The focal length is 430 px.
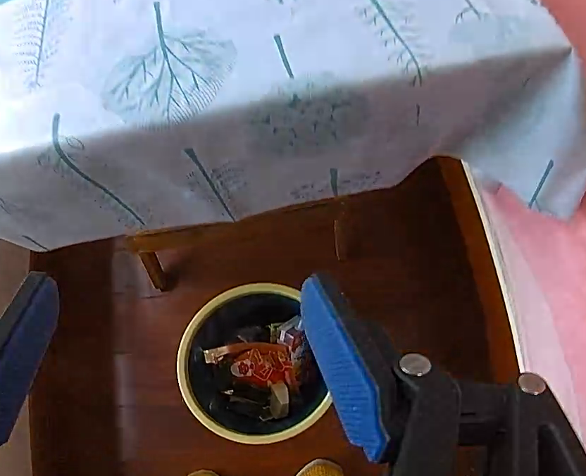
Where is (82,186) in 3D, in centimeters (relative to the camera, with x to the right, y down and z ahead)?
(-16.4, -3.7, 30.8)

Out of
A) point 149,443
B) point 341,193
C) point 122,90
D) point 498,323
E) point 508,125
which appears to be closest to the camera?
point 122,90

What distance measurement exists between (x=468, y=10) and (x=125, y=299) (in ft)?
2.83

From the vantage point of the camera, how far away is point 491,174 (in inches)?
16.03

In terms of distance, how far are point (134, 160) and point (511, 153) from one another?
0.34 m

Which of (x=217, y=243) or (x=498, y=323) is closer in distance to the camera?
(x=498, y=323)

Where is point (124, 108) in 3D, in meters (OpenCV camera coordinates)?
(-0.113, -0.087, 0.268)

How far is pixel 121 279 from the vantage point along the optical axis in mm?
922

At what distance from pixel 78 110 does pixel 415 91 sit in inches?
9.43

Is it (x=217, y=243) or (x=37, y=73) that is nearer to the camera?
(x=37, y=73)

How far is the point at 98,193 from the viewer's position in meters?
0.32

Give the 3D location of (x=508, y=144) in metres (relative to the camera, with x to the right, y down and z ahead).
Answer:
(0.208, -0.075, 0.367)

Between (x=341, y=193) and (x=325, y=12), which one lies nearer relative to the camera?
(x=325, y=12)

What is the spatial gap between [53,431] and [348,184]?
0.86 m

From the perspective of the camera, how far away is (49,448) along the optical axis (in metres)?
0.79

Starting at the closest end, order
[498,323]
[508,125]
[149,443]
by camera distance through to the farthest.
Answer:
[508,125] < [498,323] < [149,443]

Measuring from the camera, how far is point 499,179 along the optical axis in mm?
404

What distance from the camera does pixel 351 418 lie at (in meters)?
0.09

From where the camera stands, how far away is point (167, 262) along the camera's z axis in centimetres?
93.1

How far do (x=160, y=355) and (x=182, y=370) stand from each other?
26.9 centimetres

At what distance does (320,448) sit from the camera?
2.615ft

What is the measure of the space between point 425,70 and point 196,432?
79.5cm

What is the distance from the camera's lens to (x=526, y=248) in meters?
0.48
